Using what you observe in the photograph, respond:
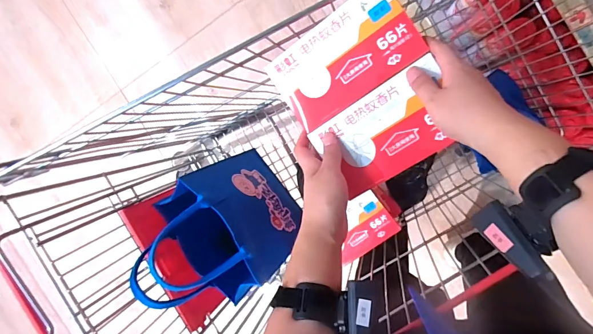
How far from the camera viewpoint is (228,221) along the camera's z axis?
0.64 meters

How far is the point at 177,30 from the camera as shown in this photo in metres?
1.29

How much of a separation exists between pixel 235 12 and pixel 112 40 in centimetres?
55.2

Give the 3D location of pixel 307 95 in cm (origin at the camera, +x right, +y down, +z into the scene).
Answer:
(1.4, -9.3, 45.6)

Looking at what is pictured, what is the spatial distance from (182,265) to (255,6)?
0.95 m

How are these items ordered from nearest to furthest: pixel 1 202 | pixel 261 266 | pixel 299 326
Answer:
pixel 299 326 → pixel 1 202 → pixel 261 266

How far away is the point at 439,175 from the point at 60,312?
0.77 m

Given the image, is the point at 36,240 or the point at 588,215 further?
the point at 36,240

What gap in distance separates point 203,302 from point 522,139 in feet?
1.95

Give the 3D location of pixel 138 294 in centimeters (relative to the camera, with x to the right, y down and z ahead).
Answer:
(-24.7, 20.0, 55.0)

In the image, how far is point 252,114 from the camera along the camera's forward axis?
903 mm

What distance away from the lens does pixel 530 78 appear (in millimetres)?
697

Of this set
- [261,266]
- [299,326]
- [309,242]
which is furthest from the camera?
[261,266]

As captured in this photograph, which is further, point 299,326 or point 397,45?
point 397,45

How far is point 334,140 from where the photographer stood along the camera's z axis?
1.491ft

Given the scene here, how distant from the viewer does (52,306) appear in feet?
1.58

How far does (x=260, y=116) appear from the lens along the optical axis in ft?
2.98

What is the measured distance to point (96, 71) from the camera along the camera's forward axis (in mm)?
1371

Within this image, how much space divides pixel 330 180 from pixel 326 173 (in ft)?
0.04

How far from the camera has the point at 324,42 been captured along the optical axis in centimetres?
44.1

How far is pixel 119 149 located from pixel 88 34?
0.98m

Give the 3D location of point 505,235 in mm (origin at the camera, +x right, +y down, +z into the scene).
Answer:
(176, 57, 296)

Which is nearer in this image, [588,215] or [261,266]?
[588,215]
